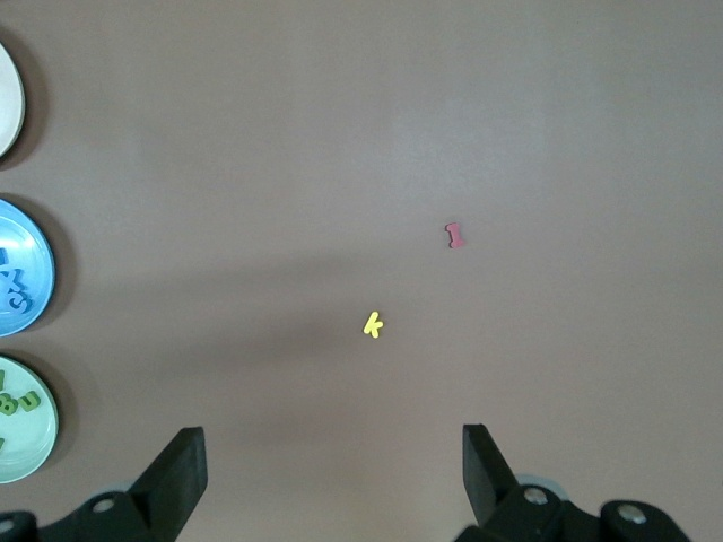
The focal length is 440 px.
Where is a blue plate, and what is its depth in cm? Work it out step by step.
Pixel: (26, 256)
Edges: (27, 217), (27, 326)
Size in pixels = 326 - 217 = 109 px
True size ≈ 15.3 cm
Distance = focal length * true size / size in pixels = 440 * 15.3 / 109 = 61.8 cm
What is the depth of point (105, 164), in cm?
58.2
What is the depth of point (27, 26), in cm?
55.5
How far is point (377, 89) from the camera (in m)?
0.56
